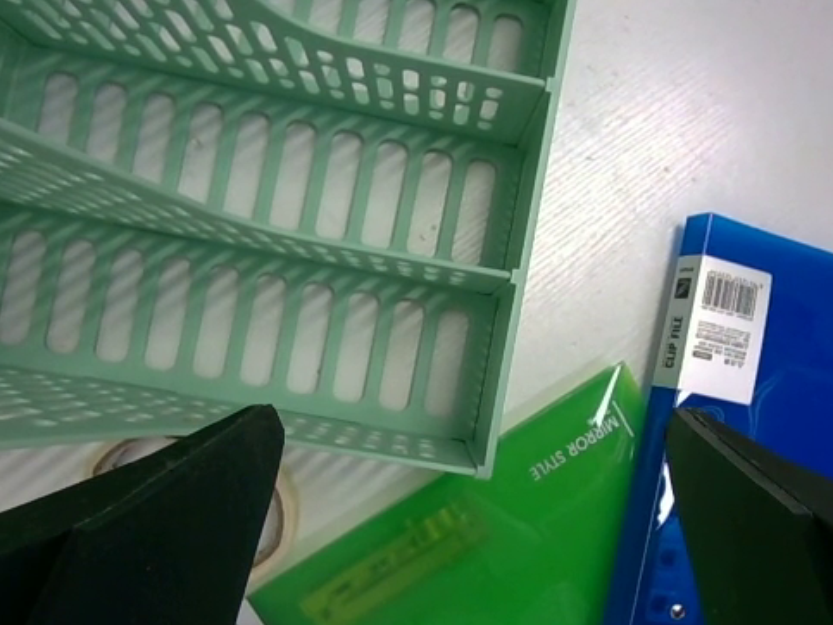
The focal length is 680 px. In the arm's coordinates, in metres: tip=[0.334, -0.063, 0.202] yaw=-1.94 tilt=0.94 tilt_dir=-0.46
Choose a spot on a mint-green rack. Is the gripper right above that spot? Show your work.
Mint-green rack: pixel (245, 152)
Spot straight below the gripper: (442, 397)
Gap right in the image ≈ -0.101 m
Gap up in the image ≈ 0.124 m
Image right, in the arm's axes = (cos(yaw), sin(yaw)) = (cos(-1.94), sin(-1.94)) = (-0.361, -0.933)
Image up, in the arm's axes = (-sin(yaw), cos(yaw)) = (0.933, -0.361)
Move = gap right * image right + gap up * image up = -0.101 * (-0.361, -0.933) + 0.124 * (0.933, -0.361) = (0.152, 0.049) m
New position = tip + move = (0.334, -0.063) + (0.152, 0.049) = (0.486, -0.014) m
Distance to move = sqrt(0.152^2 + 0.049^2) = 0.160 m
Lined up (within 0.02 m)? 0.160 >= 0.02, so no
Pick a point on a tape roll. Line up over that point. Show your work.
Tape roll: pixel (280, 527)
Spot straight below the gripper: (442, 397)
Gap right in the image ≈ -0.082 m
Gap up in the image ≈ -0.065 m
Image right, in the arm's axes = (cos(yaw), sin(yaw)) = (cos(-1.94), sin(-1.94)) = (-0.361, -0.933)
Image up, in the arm's axes = (-sin(yaw), cos(yaw)) = (0.933, -0.361)
Move = gap right * image right + gap up * image up = -0.082 * (-0.361, -0.933) + (-0.065) * (0.933, -0.361) = (-0.031, 0.100) m
New position = tip + move = (0.334, -0.063) + (-0.031, 0.100) = (0.303, 0.037) m
Distance to move = sqrt((-0.031)^2 + 0.100^2) = 0.105 m
Lined up before the move (within 0.02 m)? 0.105 >= 0.02, so no
